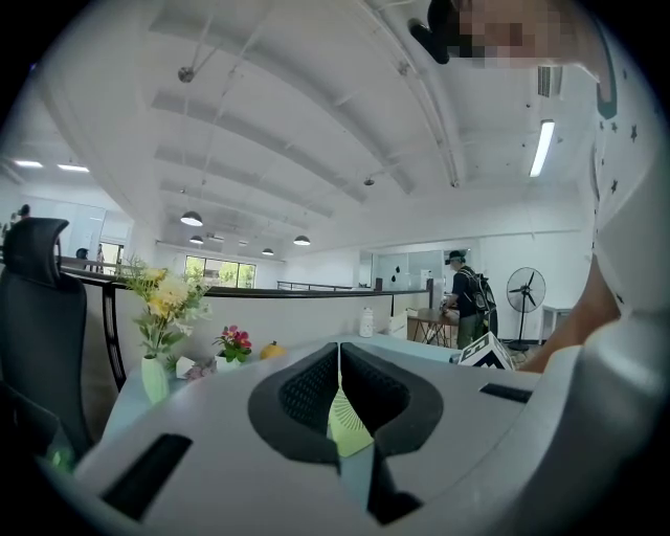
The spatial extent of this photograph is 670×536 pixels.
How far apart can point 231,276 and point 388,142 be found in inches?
230.45

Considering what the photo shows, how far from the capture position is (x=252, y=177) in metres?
3.530

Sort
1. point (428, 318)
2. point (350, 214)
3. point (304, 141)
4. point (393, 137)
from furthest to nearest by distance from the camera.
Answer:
1. point (350, 214)
2. point (304, 141)
3. point (393, 137)
4. point (428, 318)

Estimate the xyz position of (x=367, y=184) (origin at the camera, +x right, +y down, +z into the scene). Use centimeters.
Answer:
(56.5, -144.5, 258.1)

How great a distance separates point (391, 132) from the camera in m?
2.131

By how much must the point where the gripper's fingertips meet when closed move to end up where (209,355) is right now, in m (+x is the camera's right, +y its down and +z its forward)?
(-0.459, 0.267, 0.319)

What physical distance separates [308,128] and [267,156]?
1.179m

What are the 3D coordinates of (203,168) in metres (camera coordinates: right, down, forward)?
(-3.095, -2.301, 2.673)

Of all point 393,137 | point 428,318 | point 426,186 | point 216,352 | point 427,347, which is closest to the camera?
point 216,352

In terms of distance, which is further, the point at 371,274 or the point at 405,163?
the point at 371,274

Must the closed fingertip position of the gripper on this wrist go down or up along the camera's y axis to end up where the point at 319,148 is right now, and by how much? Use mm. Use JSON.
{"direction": "up", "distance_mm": 2454}

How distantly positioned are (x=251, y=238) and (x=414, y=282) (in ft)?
19.768

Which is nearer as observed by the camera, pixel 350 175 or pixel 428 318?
pixel 428 318

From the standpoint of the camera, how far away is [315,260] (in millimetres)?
5707

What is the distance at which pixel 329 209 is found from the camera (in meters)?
5.285

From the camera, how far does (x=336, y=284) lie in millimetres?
5097

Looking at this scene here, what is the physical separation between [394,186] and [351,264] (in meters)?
2.593

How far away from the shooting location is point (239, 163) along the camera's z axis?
117.17 inches

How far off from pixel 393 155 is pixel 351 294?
300.1 cm

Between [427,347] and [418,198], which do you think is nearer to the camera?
[427,347]

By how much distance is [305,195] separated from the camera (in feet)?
14.782

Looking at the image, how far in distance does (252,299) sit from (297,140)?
3.272 m

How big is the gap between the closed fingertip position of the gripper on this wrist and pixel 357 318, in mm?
987

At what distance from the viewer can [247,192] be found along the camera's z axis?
391.6 cm

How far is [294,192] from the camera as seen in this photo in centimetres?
432.2

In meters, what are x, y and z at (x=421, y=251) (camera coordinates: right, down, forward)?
(2.809, -0.476, 4.811)

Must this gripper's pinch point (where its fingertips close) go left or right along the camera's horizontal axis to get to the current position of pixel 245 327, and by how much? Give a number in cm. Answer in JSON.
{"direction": "left", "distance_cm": 36.2}
